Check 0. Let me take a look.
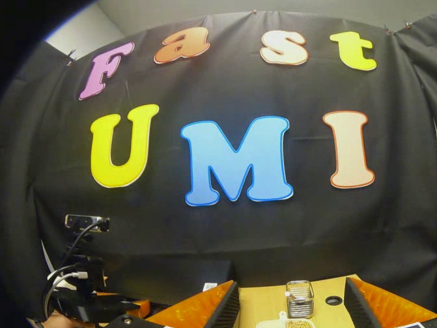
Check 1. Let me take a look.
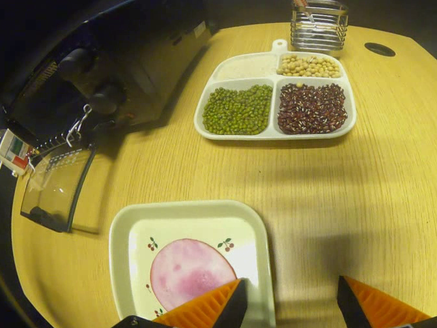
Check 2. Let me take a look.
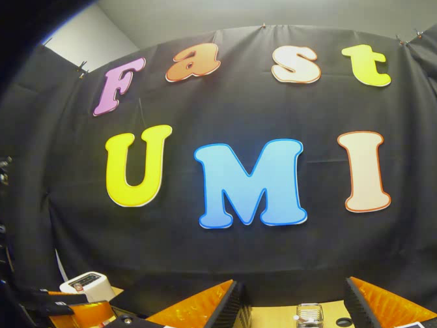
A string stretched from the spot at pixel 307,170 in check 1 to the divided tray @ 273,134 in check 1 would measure 0.045 metres.
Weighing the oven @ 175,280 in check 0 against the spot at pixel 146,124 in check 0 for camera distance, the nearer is the oven @ 175,280 in check 0.
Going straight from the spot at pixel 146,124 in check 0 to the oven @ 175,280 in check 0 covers 0.572 metres.
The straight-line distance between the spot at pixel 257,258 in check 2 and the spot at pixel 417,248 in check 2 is 0.612 metres.
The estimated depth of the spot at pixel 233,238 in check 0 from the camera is 0.647 metres.
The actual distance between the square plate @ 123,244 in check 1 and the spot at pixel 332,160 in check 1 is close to 0.220 metres.
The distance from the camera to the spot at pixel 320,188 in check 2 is 0.602 metres.
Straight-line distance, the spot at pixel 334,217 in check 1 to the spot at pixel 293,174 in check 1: 0.052 metres.
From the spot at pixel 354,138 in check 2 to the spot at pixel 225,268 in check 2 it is 0.685 metres.
